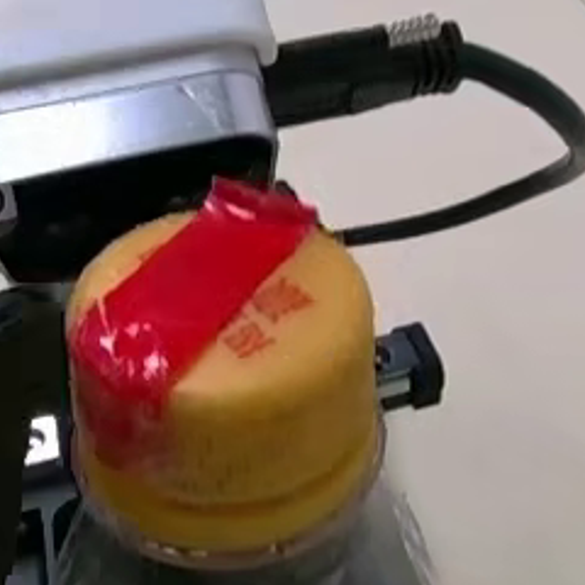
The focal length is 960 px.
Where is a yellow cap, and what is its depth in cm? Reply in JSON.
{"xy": [271, 449], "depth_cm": 8.1}
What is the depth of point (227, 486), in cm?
8.2
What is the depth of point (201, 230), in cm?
9.3
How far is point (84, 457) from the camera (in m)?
0.090
